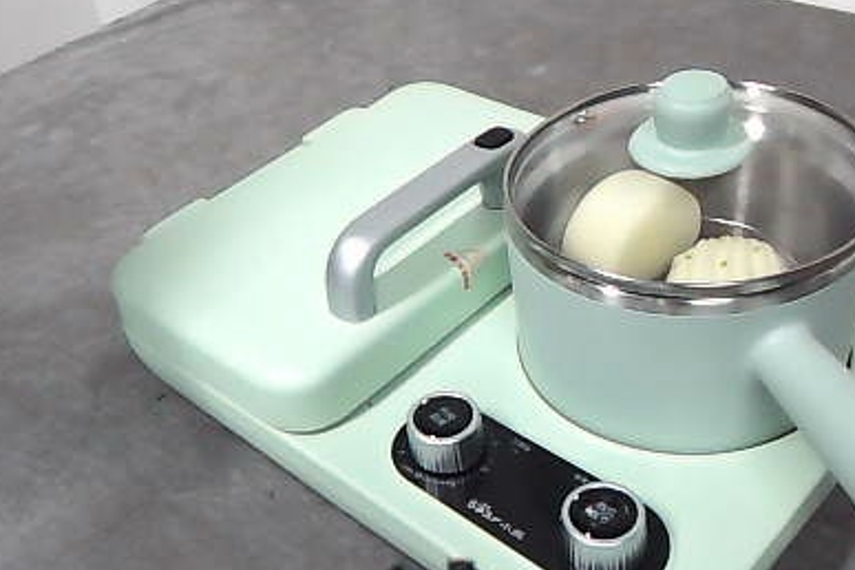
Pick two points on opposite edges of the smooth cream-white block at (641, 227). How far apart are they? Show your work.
Physical size ≈ 5.2 cm
Opposite edges: (579, 204), (689, 245)
Size in pixels = sqrt((689 - 579)^2 + (245 - 204)^2) = 117 px
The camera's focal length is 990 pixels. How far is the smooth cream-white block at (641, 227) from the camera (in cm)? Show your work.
Depth = focal length * physical size / size in pixels = 990 * 5.2 / 117 = 44.0 cm
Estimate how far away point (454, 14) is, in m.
0.901
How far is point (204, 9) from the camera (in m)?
0.978
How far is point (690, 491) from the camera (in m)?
0.410
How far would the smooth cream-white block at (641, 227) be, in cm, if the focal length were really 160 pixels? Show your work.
Depth = focal length * physical size / size in pixels = 160 * 5.2 / 117 = 7.1 cm
